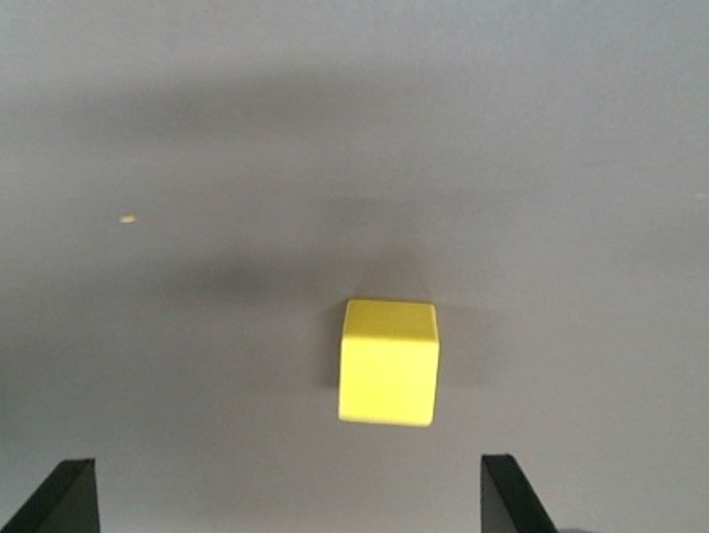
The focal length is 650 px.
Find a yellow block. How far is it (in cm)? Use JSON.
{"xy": [388, 360], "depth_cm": 32.8}
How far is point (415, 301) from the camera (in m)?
0.372
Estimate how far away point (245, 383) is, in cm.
40.0
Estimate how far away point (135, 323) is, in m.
0.395
